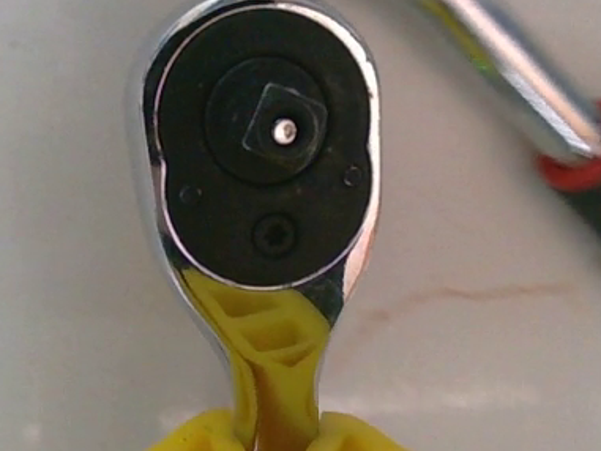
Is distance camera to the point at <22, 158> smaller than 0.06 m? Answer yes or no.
No.
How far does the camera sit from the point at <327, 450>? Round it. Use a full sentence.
The point at <327, 450> has a depth from the camera of 0.08 m.
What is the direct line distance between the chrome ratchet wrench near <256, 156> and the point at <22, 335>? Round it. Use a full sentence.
The estimated distance from the point at <22, 335> to the chrome ratchet wrench near <256, 156> is 0.05 m.
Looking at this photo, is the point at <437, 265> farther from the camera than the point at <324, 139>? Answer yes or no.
Yes.
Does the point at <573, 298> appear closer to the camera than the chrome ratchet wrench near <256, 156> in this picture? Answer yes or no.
No.
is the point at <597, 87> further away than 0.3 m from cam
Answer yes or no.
No.
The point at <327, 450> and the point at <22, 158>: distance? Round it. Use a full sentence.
The distance separating the point at <327, 450> and the point at <22, 158> is roughly 0.06 m.
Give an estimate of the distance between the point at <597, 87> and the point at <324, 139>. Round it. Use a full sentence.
Taking depth into account, the point at <597, 87> and the point at <324, 139> are 0.05 m apart.
